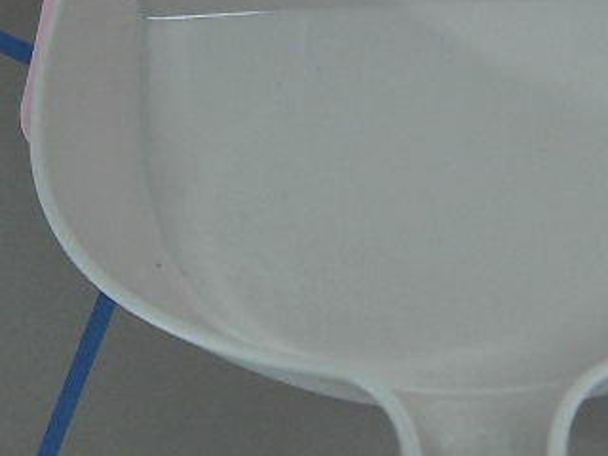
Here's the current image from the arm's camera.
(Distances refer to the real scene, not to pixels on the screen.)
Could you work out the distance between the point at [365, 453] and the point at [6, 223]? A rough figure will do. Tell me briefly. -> Somewhere around 21cm.
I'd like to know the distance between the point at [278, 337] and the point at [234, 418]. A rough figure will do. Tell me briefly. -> Somewhere around 24cm.
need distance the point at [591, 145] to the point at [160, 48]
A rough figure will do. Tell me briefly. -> Around 12cm.
